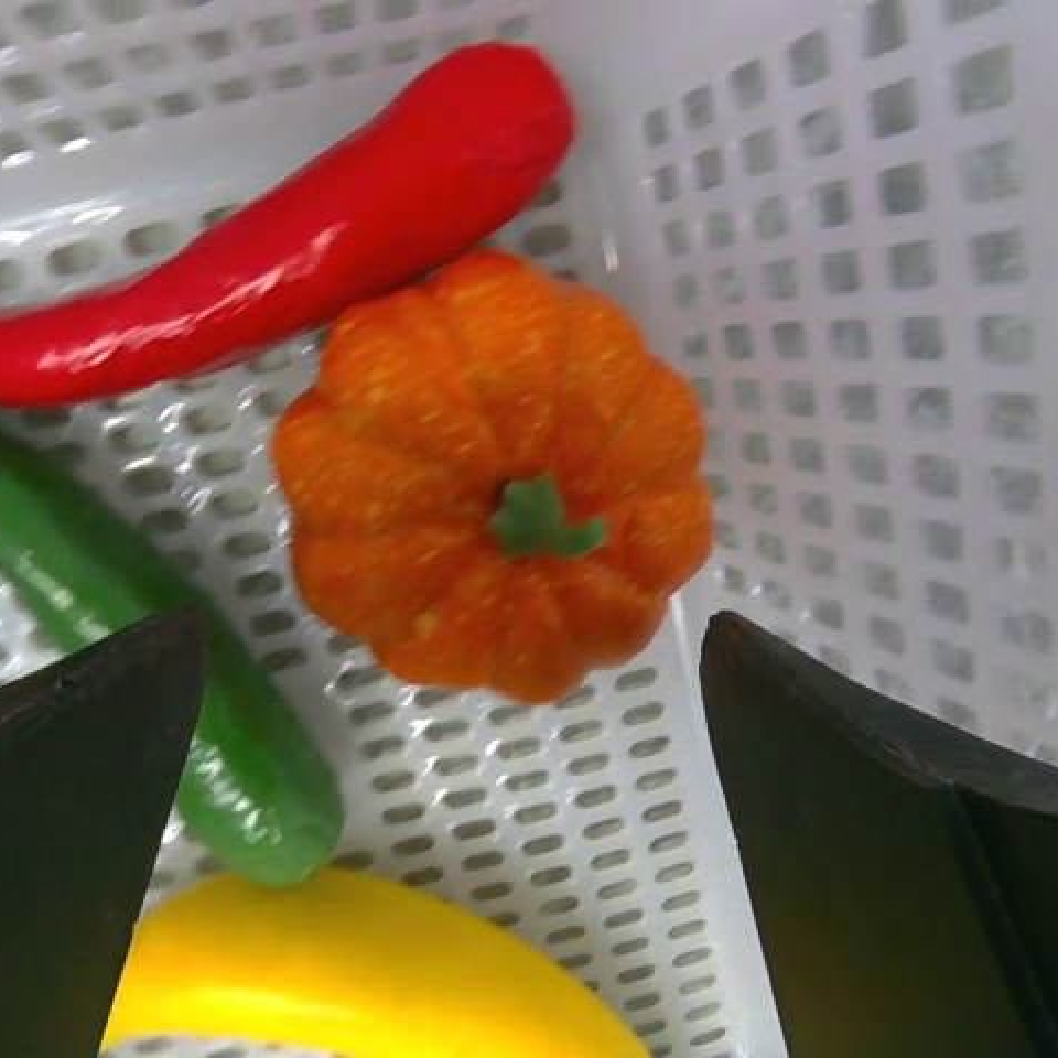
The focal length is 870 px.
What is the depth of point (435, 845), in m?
0.218
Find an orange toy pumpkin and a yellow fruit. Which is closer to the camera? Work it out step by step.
Orange toy pumpkin: at (488, 457), depth ≈ 13.8 cm
Yellow fruit: at (351, 964), depth ≈ 18.6 cm
Compare the depths: 13.8 < 18.6
Closer: orange toy pumpkin
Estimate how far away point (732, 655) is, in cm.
13.1
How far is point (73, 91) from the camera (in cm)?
13.7
